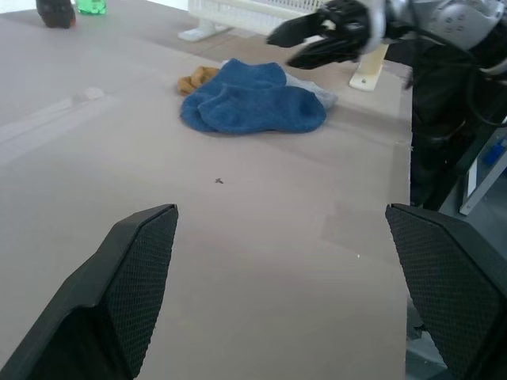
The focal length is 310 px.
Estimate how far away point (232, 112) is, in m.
0.367
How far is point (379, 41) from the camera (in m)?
0.332
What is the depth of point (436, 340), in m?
0.075
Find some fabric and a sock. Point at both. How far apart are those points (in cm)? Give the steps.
Fabric: pixel (247, 99), depth ≈ 38.8 cm
Sock: pixel (287, 108), depth ≈ 38.4 cm
Gap across the image ≈ 5.2 cm
Depth gap = 38.8 − 38.4 = 0.4 cm
Total distance = √(gap across the image² + depth gap²) = √(5.2² + 0.4²) = 5.2 cm
